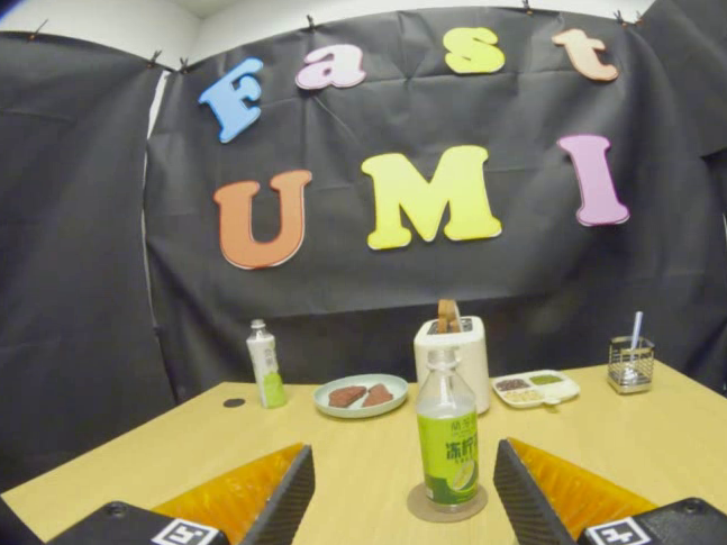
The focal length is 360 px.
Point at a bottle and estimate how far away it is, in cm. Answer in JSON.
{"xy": [446, 405], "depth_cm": 34.4}
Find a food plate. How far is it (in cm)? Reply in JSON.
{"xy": [396, 384], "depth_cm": 78.5}
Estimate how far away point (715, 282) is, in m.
0.79
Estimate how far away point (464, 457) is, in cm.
33.8
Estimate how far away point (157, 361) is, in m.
0.90
